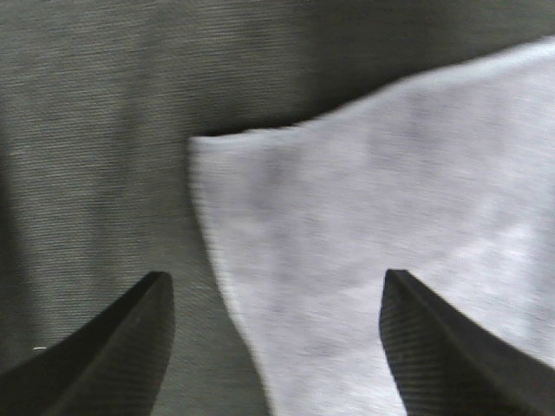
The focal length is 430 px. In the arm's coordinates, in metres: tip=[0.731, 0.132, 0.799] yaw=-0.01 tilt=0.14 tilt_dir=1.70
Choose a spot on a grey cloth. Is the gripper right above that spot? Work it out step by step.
Grey cloth: at (427, 178)
Going straight down, the gripper lands at: (276, 225)
Offset right in the image ≈ 0.064 m
Offset up in the image ≈ 0.023 m
Image right, in the arm's axes = (cos(yaw), sin(yaw)) = (cos(-0.01), sin(-0.01)) = (1.000, -0.010)
Image up, in the arm's axes = (-sin(yaw), cos(yaw)) = (0.010, 1.000)
Move = offset right × image right + offset up × image up = 0.064 × (1.000, -0.010) + 0.023 × (0.010, 1.000) = (0.064, 0.022) m
Goal = tip + move = (0.731, 0.132) + (0.064, 0.022) = (0.795, 0.154) m
Length of the move = √(0.064² + 0.022²) = 0.068 m
Lined up (within 0.02 m)? 0.068 ≥ 0.02, so no
